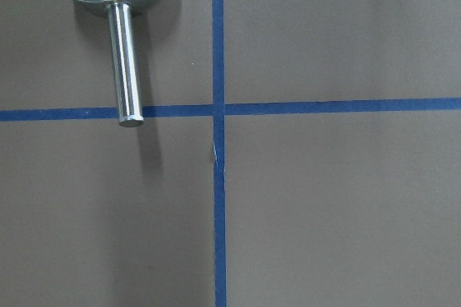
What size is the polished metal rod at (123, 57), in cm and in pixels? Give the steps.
True size ≈ 9.8 cm
Endpoints: (118, 2), (131, 127)
Apparent size = √((131 - 118)² + (127 - 2)²) = 126 px
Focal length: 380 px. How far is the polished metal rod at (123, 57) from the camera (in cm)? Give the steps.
Distance = focal length · true size / apparent size = 380 · 9.8 / 126 = 29.6 cm
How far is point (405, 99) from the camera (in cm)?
32.6
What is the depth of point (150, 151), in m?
0.339
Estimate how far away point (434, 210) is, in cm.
32.4
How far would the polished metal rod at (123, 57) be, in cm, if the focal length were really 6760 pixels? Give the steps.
Distance = focal length · true size / apparent size = 6760 · 9.8 / 126 = 525.8 cm
